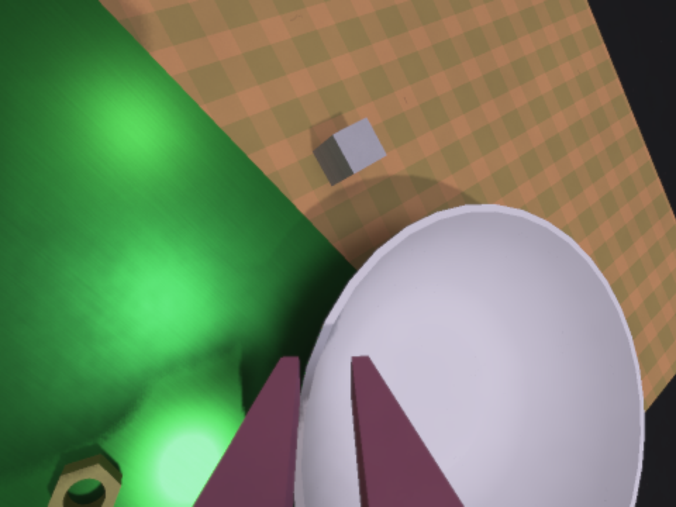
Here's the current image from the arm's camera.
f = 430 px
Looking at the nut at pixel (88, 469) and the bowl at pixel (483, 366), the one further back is the bowl.
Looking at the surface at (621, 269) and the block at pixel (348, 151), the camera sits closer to the block at pixel (348, 151).
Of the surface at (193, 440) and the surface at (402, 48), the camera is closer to the surface at (193, 440).
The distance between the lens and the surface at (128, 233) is sixteen centimetres.
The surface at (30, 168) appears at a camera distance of fifteen centimetres.
